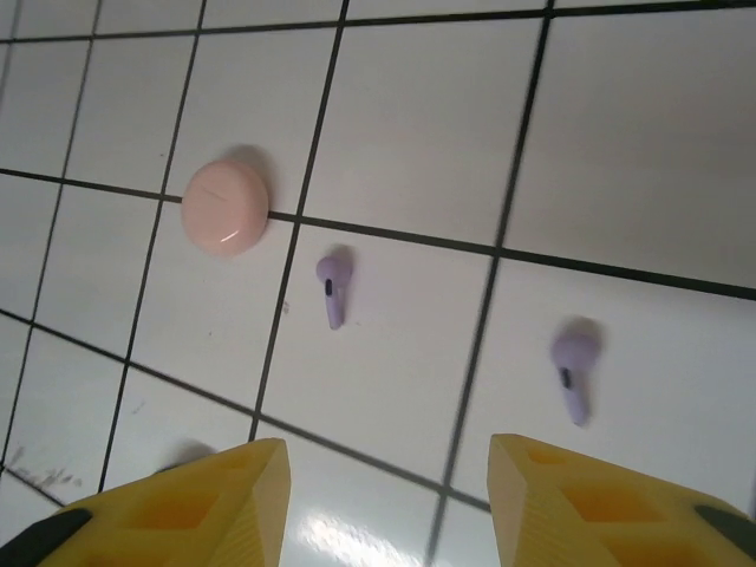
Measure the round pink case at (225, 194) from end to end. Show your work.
Actual span ≈ 4.9 cm
Endpoints: (225, 158), (225, 256)
Span in pixels = 256 - 158 = 98 px
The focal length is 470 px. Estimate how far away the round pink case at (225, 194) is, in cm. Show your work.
Distance from the camera = focal length × actual span / span in pixels = 470 × 4.9 / 98 = 23.5 cm
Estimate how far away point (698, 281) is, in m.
0.160
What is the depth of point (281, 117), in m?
0.242
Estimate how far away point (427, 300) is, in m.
0.201
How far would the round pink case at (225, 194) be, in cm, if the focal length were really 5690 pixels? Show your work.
Distance from the camera = focal length × actual span / span in pixels = 5690 × 4.9 / 98 = 284.5 cm
